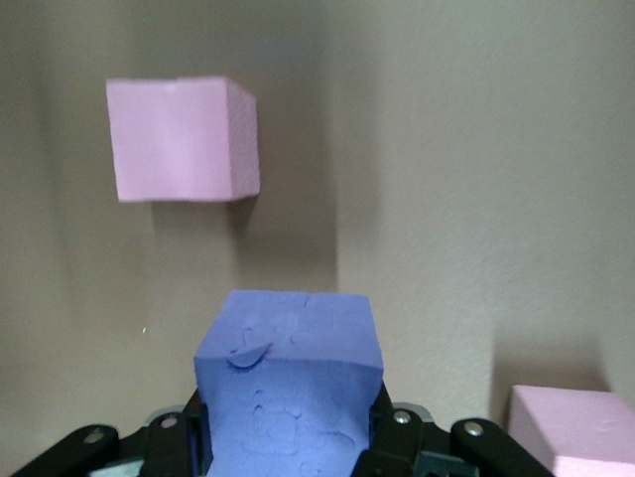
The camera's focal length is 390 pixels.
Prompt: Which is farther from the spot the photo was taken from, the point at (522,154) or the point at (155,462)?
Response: It would be the point at (522,154).

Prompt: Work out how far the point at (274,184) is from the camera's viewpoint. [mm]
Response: The point at (274,184) sits about 248 mm away.

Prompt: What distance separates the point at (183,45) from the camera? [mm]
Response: The point at (183,45) sits about 242 mm away.

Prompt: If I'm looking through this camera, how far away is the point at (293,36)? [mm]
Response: Around 231 mm.

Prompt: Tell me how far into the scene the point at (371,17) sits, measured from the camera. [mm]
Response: 222 mm from the camera.

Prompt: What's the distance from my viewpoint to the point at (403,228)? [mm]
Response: Maybe 240 mm.

